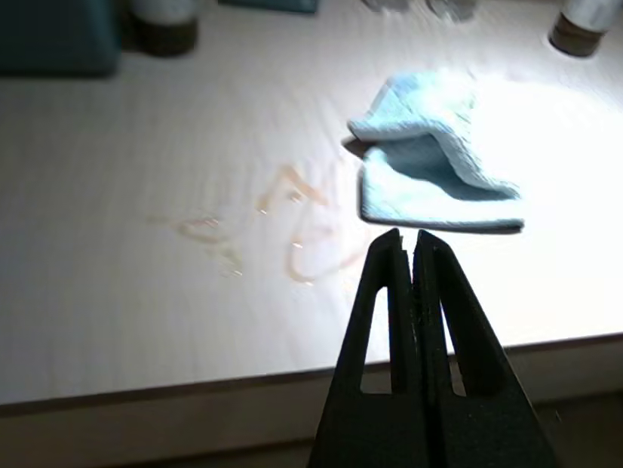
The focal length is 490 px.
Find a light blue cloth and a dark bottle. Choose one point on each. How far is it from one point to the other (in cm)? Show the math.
Light blue cloth: pixel (428, 185), depth ≈ 43.8 cm
Dark bottle: pixel (176, 28), depth ≈ 47.6 cm
Offset across the image ≈ 28.8 cm
Depth offset = 47.6 - 43.8 = 3.8 cm
Distance = √(offset across the image² + depth offset²) = √(28.8² + 3.8²) = 29.0 cm
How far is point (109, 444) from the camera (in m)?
0.37
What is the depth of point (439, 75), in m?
0.45
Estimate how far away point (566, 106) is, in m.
0.57
